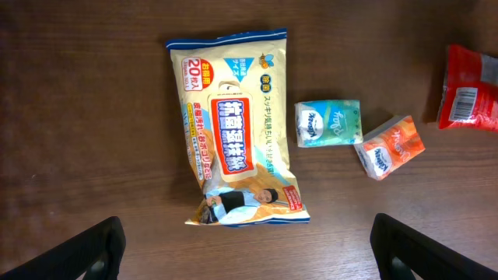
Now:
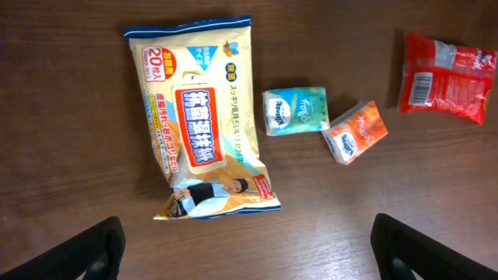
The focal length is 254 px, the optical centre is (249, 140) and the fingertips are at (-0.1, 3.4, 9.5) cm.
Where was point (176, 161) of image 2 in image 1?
[210, 168]
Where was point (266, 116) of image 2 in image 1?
[298, 127]
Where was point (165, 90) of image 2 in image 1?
[202, 99]
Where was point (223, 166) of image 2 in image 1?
[254, 176]
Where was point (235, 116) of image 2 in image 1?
[268, 126]
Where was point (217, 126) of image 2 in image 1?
[250, 135]
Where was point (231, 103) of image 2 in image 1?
[264, 113]
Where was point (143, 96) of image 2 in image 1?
[181, 104]
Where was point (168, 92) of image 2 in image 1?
[204, 101]
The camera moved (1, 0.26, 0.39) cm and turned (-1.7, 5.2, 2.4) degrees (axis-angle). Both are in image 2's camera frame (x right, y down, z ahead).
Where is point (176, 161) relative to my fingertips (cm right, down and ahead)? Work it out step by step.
Match in image 1: (210, 168)
Lens distortion: small
With the camera's turn undone = (210, 168) rotated by (1.7, -5.2, -2.4) degrees = (187, 163)
Shift in x = 187 - 176 = 11 px
Pixels from centre = 187 - 249 = -62 px
Depth = (focal length * move right - pixels from centre * move ahead) / shift = (254 * 1 - (-62) * 0.39) / 11 = (254 - (-24.18)) / 11 = 278.18 / 11 = 25.3 cm
Right of the camera = (x - centre x) * depth / focal length = (176 - 249) * 25.3 / 254 = -7.3 cm
Down from the camera = (y - centre y) * depth / focal length = (161 - 140) * 25.3 / 254 = 2.1 cm
Offset = (right, down, depth) - fingertips = (-7.3, 2.1, 25.3) - (-0.1, 3.4, 9.5) = (-7.2, -1.3, 15.8) cm
Between the fingers? no
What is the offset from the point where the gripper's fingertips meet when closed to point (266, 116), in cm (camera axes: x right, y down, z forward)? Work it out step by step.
Match in image 1: (298, 127)
Lens distortion: small
With the camera's turn undone = (298, 127) rotated by (1.7, -5.2, -2.4) degrees = (274, 118)
Shift in x = 274 - 266 = 8 px, too small to triangulate
Depth: about 29.8 cm
Right of the camera = (x - centre x) * depth / focal length = (266 - 249) * 29.8 / 254 = 2.0 cm
Down from the camera = (y - centre y) * depth / focal length = (116 - 140) * 29.8 / 254 = -2.8 cm
Offset = (right, down, depth) - fingertips = (2.0, -2.8, 29.8) - (-0.1, 3.4, 9.5) = (2.1, -6.2, 20.3) cm
Between the fingers? no
